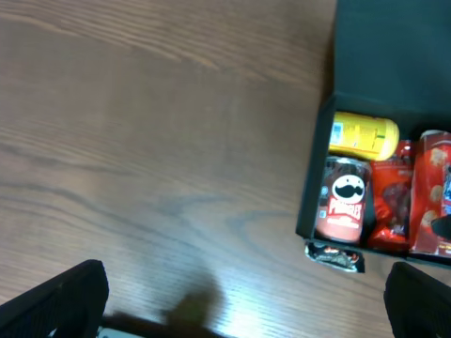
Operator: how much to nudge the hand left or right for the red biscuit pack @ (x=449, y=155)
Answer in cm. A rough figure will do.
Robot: Roughly 24 centimetres right for the red biscuit pack @ (x=449, y=155).
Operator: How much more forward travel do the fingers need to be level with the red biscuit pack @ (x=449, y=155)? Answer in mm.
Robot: That'd be 254 millimetres.
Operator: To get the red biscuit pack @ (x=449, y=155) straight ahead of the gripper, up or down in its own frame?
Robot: In the gripper's own frame, pointing straight at the red biscuit pack @ (x=449, y=155) requires the gripper to move down.
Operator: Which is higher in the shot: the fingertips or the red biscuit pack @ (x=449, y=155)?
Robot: In the shot, the red biscuit pack @ (x=449, y=155) appears higher than the fingertips.
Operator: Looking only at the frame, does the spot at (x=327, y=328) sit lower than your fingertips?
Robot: Yes.
